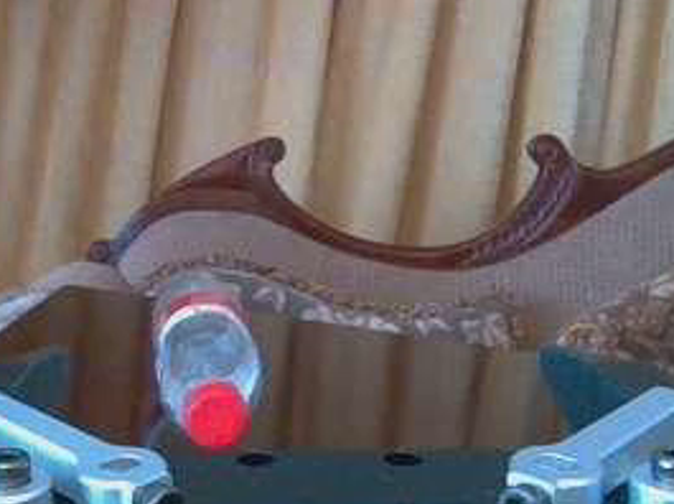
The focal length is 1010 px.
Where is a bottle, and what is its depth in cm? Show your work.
Pixel: (209, 367)
Edges: (155, 366), (259, 356)
Size in the image = sqrt((259 - 155)**2 + (366 - 356)**2) = 104 px
True size ~ 6.3 cm
Distance = focal length * true size / size in the image = 1010 * 6.3 / 104 = 61.2 cm
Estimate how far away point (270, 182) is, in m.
2.025
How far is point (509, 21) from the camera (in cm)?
249.3
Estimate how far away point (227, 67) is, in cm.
258.4
